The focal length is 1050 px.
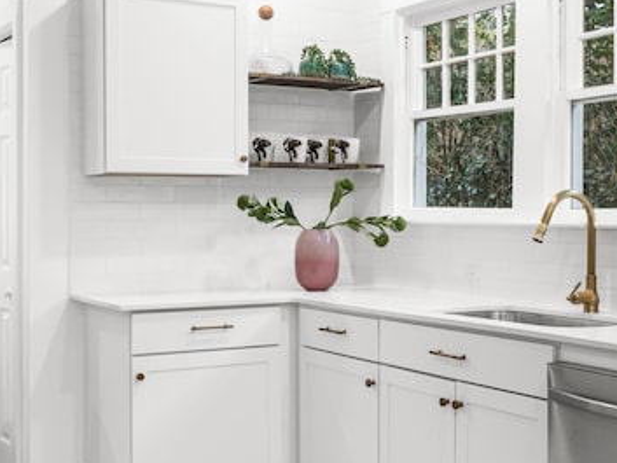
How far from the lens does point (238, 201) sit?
454cm

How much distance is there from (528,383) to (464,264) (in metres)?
1.38

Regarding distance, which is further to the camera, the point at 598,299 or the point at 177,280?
the point at 177,280

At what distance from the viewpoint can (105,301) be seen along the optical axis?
424 centimetres

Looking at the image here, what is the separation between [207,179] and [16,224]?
84 centimetres

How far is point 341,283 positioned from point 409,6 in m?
1.35

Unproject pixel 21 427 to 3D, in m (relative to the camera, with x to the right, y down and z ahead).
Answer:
(-1.22, 0.83, 4.59)

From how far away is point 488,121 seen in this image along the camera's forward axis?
4426mm

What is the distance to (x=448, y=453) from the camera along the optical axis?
135 inches

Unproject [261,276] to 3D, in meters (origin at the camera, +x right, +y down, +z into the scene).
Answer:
(-0.22, 0.21, 4.93)

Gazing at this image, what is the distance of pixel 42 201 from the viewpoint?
4489 millimetres

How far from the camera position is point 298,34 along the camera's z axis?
5.03 meters

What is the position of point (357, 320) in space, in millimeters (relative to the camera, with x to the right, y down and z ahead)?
(183, 333, 3937)

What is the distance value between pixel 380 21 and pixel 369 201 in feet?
2.81

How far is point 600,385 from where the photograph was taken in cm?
279

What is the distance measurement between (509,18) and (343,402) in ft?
5.60

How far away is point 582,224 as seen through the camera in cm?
374

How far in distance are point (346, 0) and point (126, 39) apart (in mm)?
1282

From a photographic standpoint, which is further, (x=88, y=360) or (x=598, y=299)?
(x=88, y=360)

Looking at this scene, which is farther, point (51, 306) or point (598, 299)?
point (51, 306)

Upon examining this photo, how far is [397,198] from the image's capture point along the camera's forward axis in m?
4.88
